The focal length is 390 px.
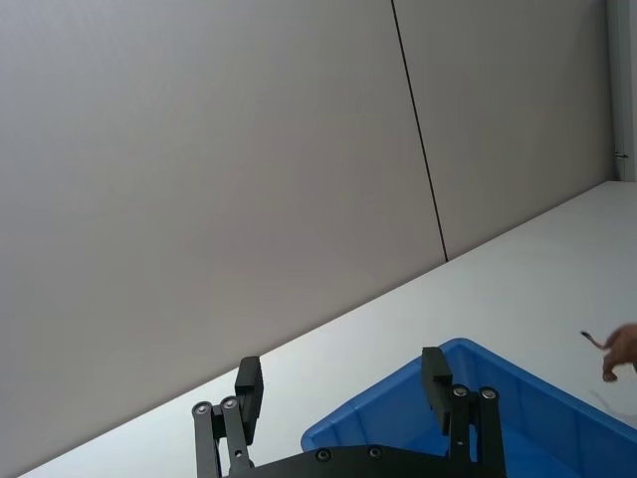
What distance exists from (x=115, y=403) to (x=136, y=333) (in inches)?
3.71

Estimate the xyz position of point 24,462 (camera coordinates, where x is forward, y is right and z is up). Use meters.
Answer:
(0.455, -0.343, -0.259)

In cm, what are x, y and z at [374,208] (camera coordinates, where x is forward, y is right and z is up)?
(58.8, 8.5, 4.8)

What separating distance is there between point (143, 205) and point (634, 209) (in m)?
0.682

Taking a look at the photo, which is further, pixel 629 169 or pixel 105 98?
pixel 629 169

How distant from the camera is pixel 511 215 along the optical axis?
68.2 centimetres

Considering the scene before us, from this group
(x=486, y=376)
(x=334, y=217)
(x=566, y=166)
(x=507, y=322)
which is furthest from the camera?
(x=566, y=166)

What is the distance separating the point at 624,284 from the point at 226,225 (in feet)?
1.530

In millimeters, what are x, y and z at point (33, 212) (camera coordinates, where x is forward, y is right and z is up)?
(401, -294, 29)

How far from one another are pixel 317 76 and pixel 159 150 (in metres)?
0.214

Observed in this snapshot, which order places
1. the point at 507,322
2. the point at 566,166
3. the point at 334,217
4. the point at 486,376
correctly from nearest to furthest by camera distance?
the point at 486,376
the point at 507,322
the point at 334,217
the point at 566,166

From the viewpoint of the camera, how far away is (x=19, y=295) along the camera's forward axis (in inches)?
16.34

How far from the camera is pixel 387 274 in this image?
615 millimetres

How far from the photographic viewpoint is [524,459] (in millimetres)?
294

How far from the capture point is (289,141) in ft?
1.650

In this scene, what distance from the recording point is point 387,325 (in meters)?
0.467

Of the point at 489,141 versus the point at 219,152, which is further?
the point at 489,141

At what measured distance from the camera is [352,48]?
50.5 cm

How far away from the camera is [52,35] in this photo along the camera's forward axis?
1.238ft

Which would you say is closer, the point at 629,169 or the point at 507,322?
the point at 507,322

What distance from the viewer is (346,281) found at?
0.588m

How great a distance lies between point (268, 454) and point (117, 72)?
0.405 metres

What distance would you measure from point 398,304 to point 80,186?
1.282 ft
